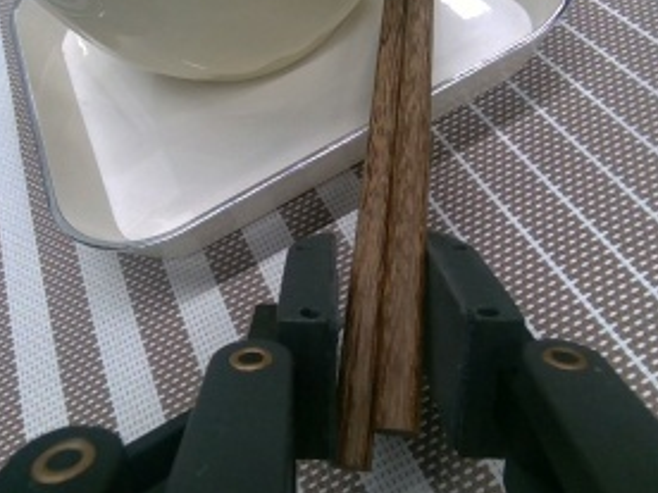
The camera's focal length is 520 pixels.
- Can the camera see the brown-and-white striped woven placemat right now? Return JSON.
- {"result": true}
- Where in the image do you see a white square plate, and how far from the camera (in inches)? Return JSON.
- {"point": [177, 177], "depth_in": 5.9}
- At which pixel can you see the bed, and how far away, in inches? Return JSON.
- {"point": null, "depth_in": null}
